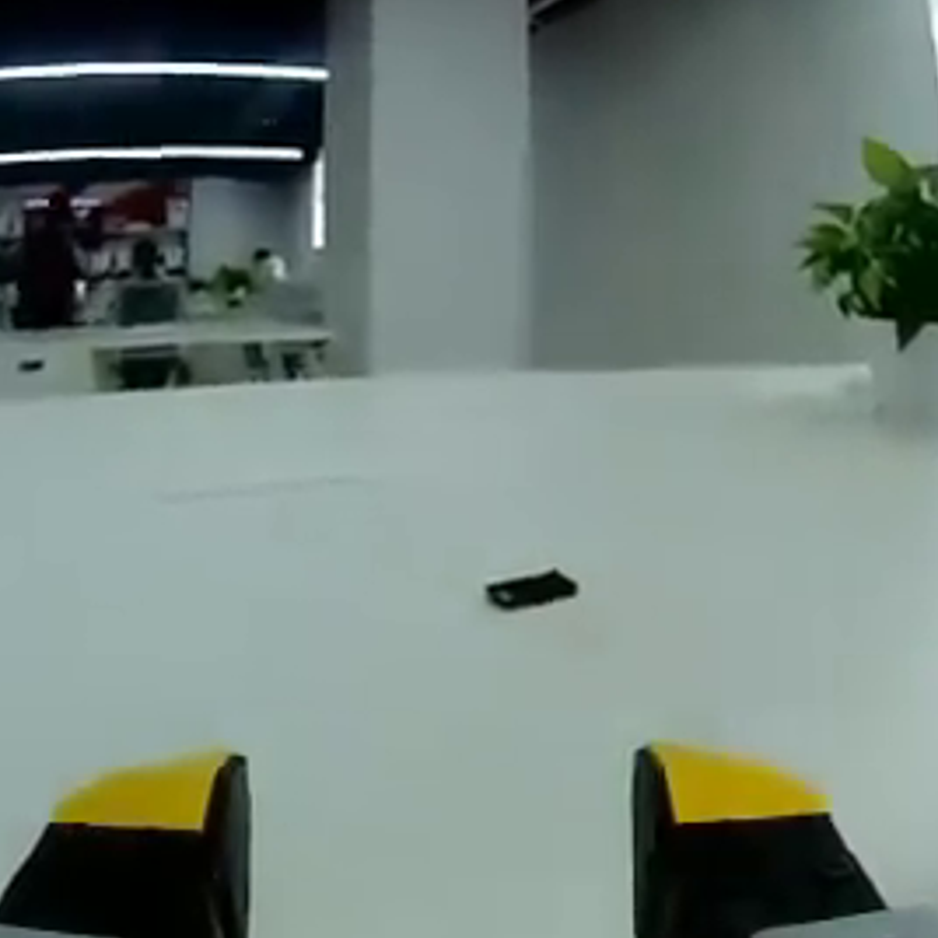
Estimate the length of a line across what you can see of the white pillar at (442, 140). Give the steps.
Actual span ≈ 88.5 cm
Edges: (323, 140), (530, 140)
Apparent span = 530 - 323 = 207 px
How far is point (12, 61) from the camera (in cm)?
358.1
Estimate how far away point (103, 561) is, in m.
0.336
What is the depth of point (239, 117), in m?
4.768
